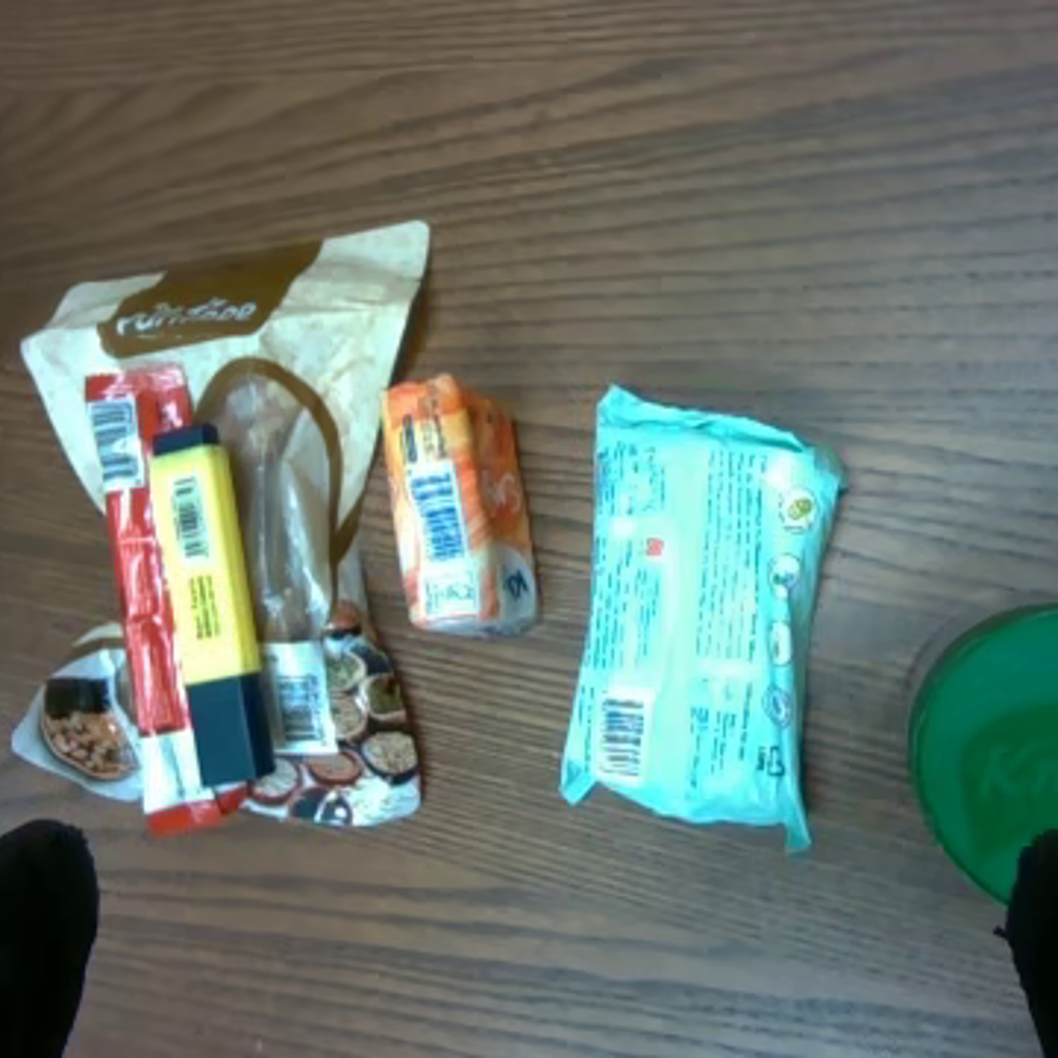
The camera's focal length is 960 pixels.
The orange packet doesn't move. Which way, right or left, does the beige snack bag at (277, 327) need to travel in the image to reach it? right
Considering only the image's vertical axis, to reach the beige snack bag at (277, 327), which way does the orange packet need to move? up
